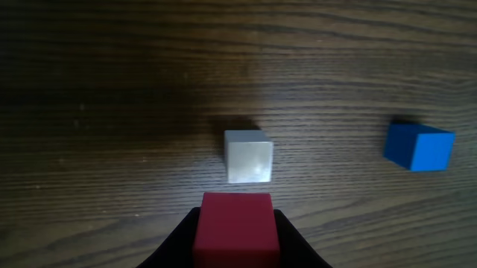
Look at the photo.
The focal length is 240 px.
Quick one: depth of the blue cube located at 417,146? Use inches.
6.0 in
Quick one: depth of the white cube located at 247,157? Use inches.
5.6 in
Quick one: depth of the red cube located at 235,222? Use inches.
3.2 in
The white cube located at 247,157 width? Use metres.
0.028 m
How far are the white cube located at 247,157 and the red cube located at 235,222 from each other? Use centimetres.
6.4 cm
